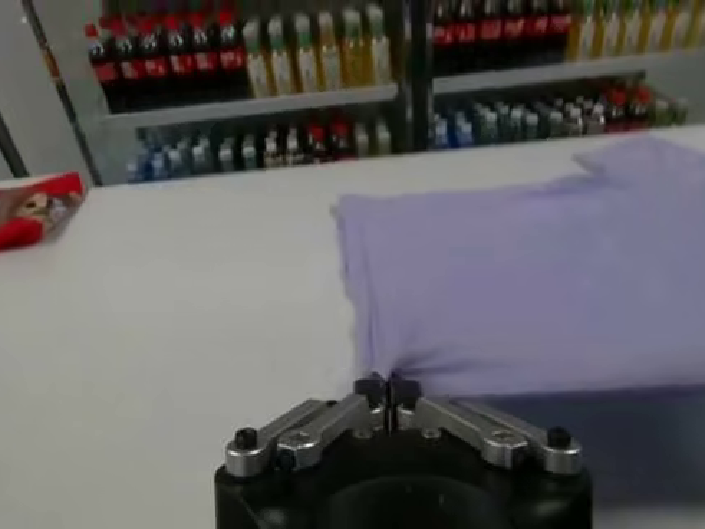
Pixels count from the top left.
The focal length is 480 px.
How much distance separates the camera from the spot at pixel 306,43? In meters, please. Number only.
1.36
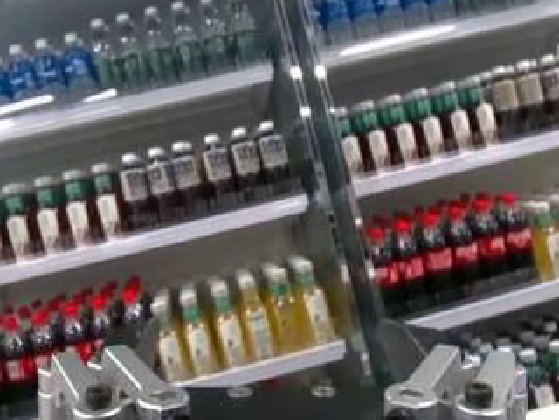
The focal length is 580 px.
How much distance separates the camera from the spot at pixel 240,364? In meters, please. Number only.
1.36
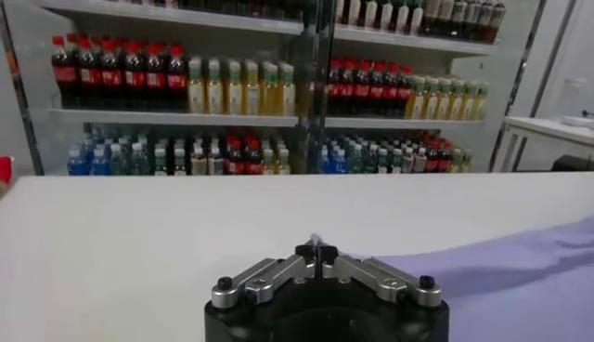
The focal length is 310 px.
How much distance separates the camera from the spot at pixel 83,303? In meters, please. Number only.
0.24
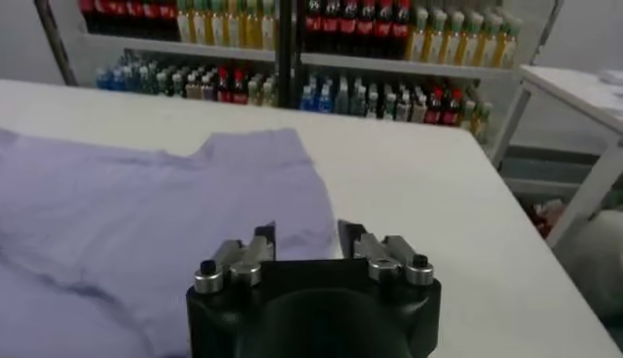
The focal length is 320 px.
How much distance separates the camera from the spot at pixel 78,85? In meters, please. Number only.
1.48
